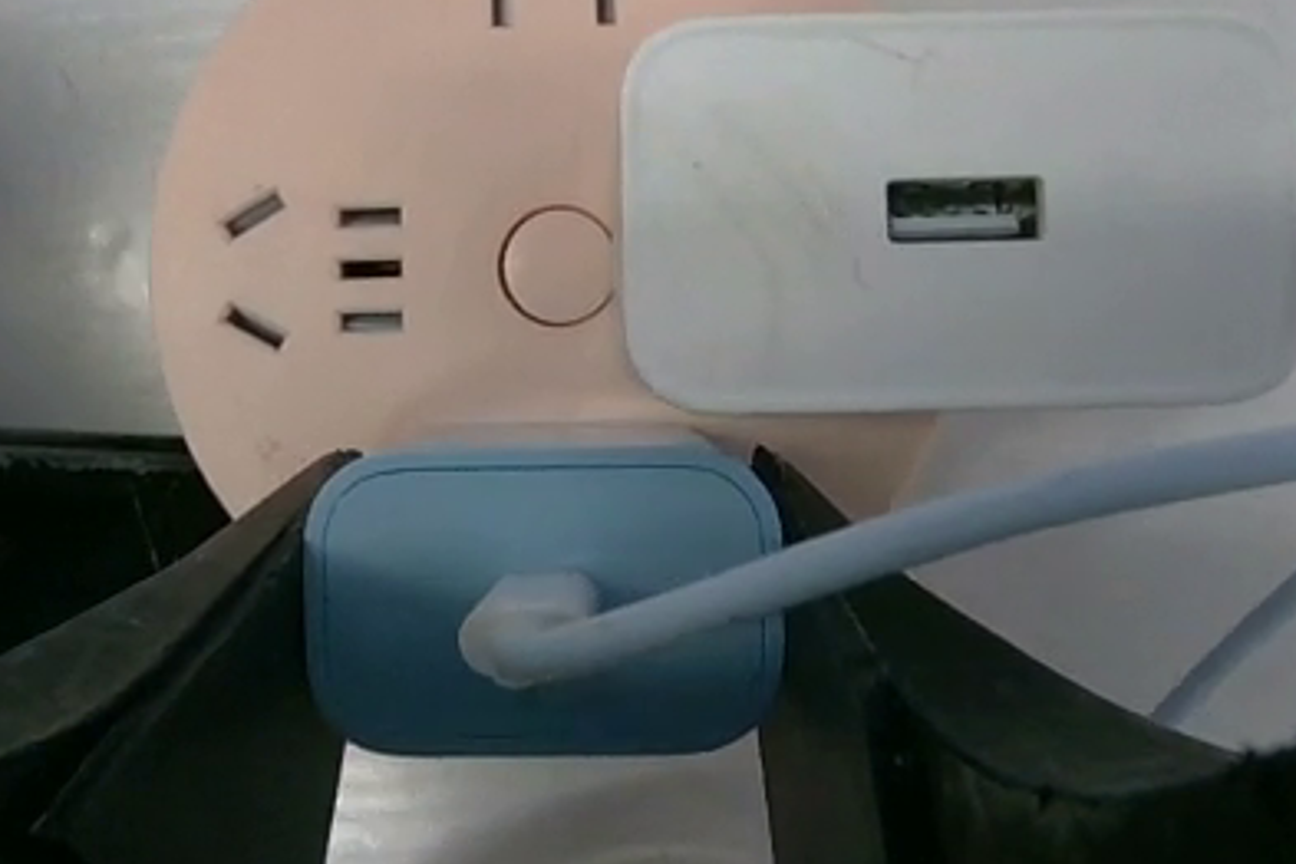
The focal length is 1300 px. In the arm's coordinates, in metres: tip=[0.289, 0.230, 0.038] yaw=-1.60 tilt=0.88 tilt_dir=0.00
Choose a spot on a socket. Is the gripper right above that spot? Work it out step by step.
Socket: pixel (387, 192)
Where the gripper would land: (553, 497)
Offset right in the picture ≈ -0.021 m
Offset up in the picture ≈ 0.036 m
Picture right, in the arm's axes = (cos(yaw), sin(yaw)) = (cos(-1.60), sin(-1.60)) = (-0.029, -1.000)
Picture up, in the arm's axes = (-sin(yaw), cos(yaw)) = (1.000, -0.029)
Move = offset right × picture right + offset up × picture up = -0.021 × (-0.029, -1.000) + 0.036 × (1.000, -0.029) = (0.037, 0.020) m
New position = tip + move = (0.289, 0.230) + (0.037, 0.020) = (0.326, 0.250) m
Distance to move = √(0.037² + 0.020²) = 0.042 m
Lined up (within 0.02 m)? 0.042 ≥ 0.02, so no
